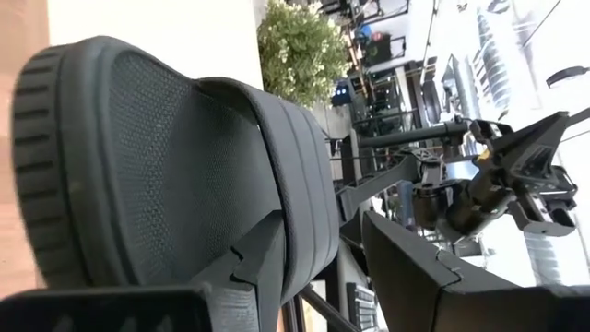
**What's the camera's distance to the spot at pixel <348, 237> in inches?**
38.5 inches.

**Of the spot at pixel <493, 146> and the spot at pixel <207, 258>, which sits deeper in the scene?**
The spot at pixel <493, 146>.

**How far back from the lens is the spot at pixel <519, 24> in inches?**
140.5 inches.

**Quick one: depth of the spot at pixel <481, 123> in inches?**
16.9 inches.

